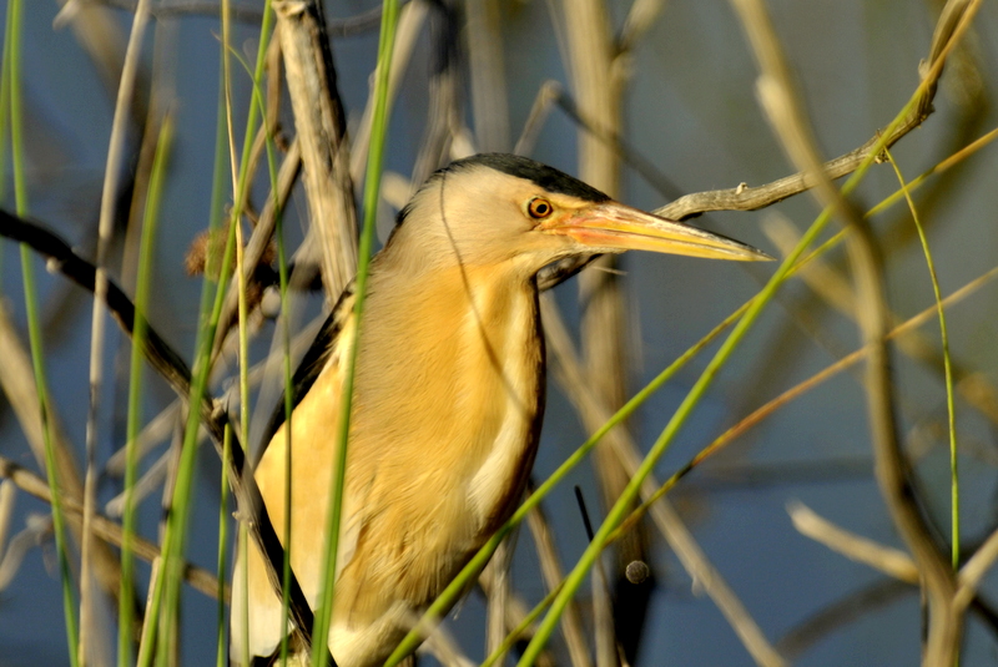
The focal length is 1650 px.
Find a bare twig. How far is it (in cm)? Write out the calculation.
Location: (852, 544)
Endpoints: (787, 511), (917, 576)
Apparent size = √((917 - 787)² + (576 - 511)²) = 145 px
Physical size ≈ 3.6 cm
Distance from the camera = focal length · physical size / apparent size = 1650 · 3.6 / 145 = 41.0 cm
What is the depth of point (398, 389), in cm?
53.3
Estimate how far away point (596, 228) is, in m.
0.514
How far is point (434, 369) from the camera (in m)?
0.535
